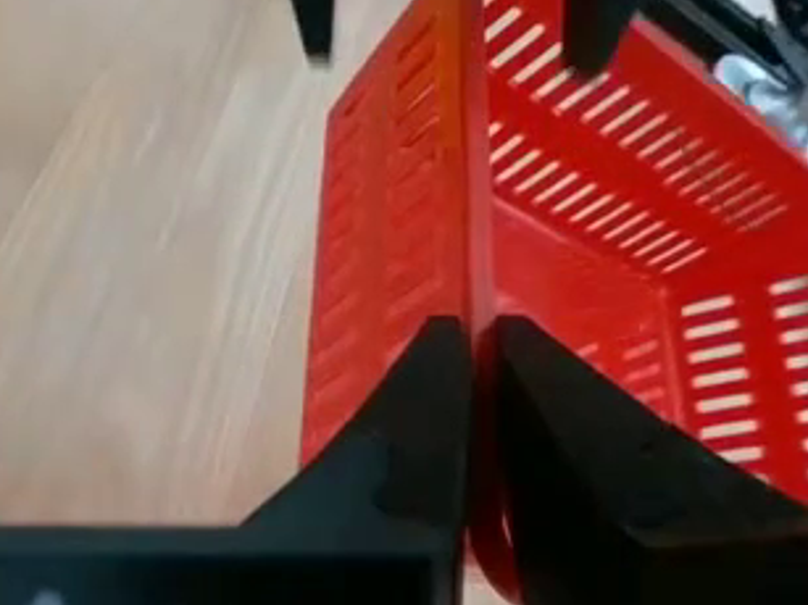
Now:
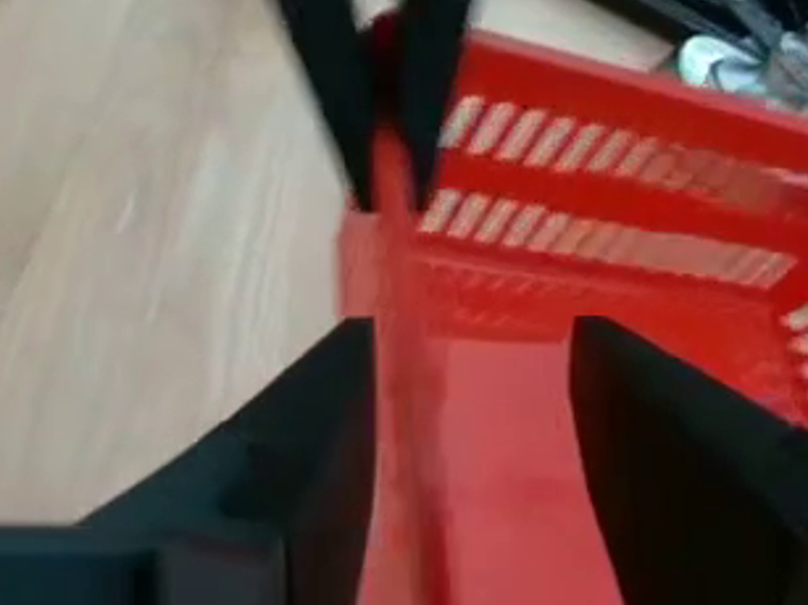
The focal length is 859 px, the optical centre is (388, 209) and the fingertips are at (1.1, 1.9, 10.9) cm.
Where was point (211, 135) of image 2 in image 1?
[245, 70]
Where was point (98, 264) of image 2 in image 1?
[117, 177]
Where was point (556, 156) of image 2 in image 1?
[575, 106]
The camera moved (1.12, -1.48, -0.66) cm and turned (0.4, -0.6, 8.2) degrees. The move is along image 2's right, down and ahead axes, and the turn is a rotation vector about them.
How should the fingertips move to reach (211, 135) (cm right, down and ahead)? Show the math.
Same point in image 1: (245, 70)
Lens distortion: small
With the camera's turn undone = (245, 70) rotated by (-0.4, 0.6, -8.2) degrees = (236, 97)
Disparity in y = 97 - 135 = -38 px
Pixels from centre = 97 - 209 = -112 px
Depth = (focal length * move down - pixels from centre * move ahead) / disparity = (859 * (-1.48) - (-112) * (-0.66)) / (-38) = (-1271.32 - 73.92) / (-38) = -1345.24 / (-38) = 35.4 cm
Right of the camera = (x - centre x) * depth / focal length = (211 - 388) * 35.4 / 859 = -7.3 cm
Down from the camera = (y - centre y) * depth / focal length = (135 - 209) * 35.4 / 859 = -3.0 cm
Offset = (right, down, depth) - fingertips = (-7.3, -3.0, 35.4) - (1.1, 1.9, 10.9) = (-8.4, -4.9, 24.5) cm
Would closing now pinch that exact spot? no
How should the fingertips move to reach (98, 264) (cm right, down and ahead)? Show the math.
Same point in image 1: (117, 177)
Lens distortion: small
With the camera's turn undone = (117, 177) rotated by (-0.4, 0.6, -8.2) degrees = (125, 221)
Disparity in y = 221 - 264 = -43 px
Pixels from centre = 221 - 209 = 12 px
Depth = (focal length * move down - pixels from centre * move ahead) / disparity = (859 * (-1.48) - 12 * (-0.66)) / (-43) = (-1271.32 - (-7.92)) / (-43) = -1263.4 / (-43) = 29.4 cm
Right of the camera = (x - centre x) * depth / focal length = (98 - 388) * 29.4 / 859 = -9.9 cm
Down from the camera = (y - centre y) * depth / focal length = (264 - 209) * 29.4 / 859 = 1.9 cm
Offset = (right, down, depth) - fingertips = (-9.9, 1.9, 29.4) - (1.1, 1.9, 10.9) = (-11.0, 0.0, 18.5) cm
Would closing now pinch that exact spot? no
